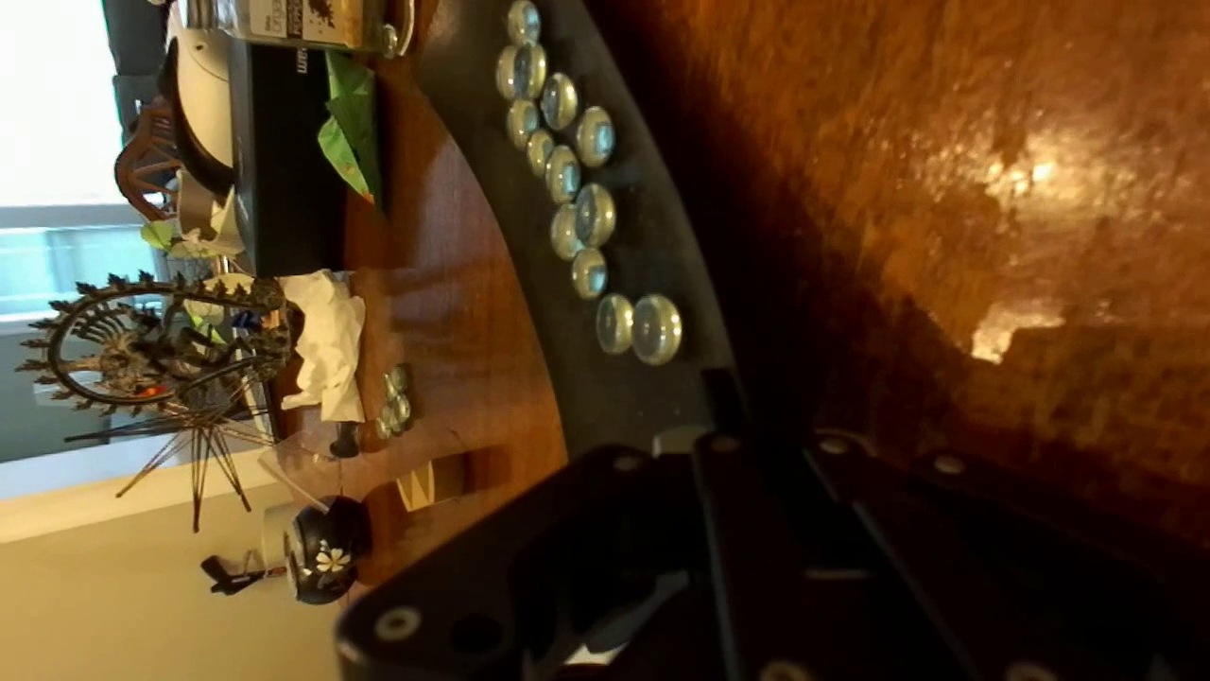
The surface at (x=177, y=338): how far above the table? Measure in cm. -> It's 11.9 cm up.
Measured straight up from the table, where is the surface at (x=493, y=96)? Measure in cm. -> It's 2.3 cm up.
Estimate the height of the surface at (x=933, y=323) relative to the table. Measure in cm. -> It's 0.0 cm up.
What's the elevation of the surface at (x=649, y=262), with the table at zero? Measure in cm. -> It's 3.2 cm up.
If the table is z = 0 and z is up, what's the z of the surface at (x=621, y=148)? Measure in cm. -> Its height is 3.0 cm.
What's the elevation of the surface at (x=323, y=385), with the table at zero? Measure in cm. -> It's 2.2 cm up.
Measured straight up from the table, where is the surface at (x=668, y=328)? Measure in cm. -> It's 3.7 cm up.
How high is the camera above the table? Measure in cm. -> It's 14.6 cm up.
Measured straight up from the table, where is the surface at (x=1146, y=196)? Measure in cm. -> Its height is 0.0 cm.
